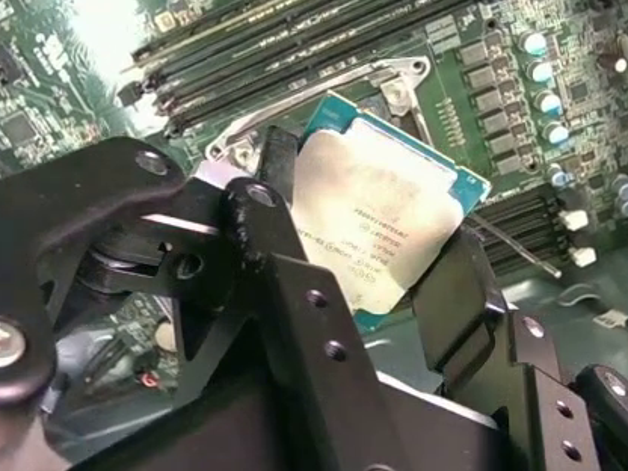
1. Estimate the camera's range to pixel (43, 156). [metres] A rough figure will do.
Roughly 0.27 metres.
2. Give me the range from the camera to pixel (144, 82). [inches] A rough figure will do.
Approximately 10 inches.
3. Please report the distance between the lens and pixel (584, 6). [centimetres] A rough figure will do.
Roughly 23 centimetres from the viewpoint.
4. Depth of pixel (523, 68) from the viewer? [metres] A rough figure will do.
Its depth is about 0.25 metres.
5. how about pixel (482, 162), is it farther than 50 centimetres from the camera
No.
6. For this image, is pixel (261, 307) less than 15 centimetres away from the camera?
Yes.
